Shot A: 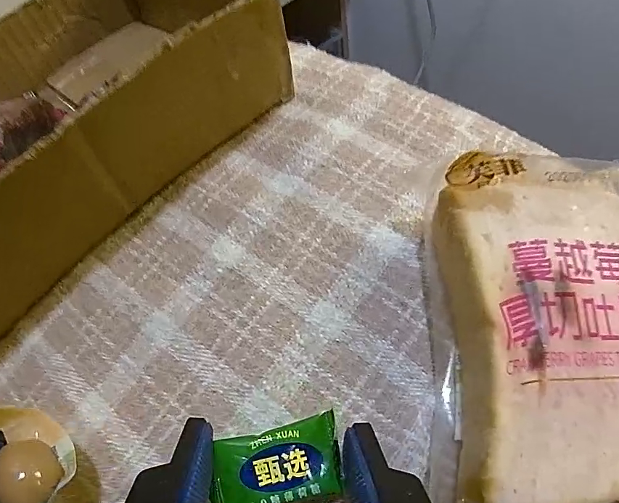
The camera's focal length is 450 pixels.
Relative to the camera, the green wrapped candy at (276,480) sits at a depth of 4.5 inches.
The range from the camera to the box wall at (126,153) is 6.1 inches.
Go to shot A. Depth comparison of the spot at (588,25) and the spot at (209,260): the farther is the spot at (588,25).
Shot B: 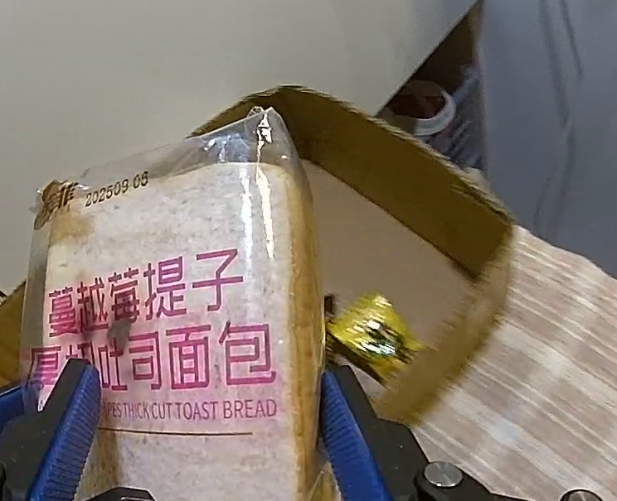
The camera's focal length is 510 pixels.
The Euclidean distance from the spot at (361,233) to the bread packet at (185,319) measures 6.9 inches.
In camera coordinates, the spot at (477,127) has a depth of 30.2 inches.
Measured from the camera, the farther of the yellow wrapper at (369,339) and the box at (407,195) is the box.
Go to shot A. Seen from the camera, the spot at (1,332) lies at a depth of 6.0 inches.
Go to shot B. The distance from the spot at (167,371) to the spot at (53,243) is 2.2 inches.
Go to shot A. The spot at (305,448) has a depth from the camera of 4.7 inches.
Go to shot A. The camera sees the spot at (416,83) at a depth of 27.3 inches.
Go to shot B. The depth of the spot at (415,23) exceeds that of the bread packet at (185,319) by 15.3 inches.
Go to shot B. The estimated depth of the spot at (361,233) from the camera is 10.7 inches.
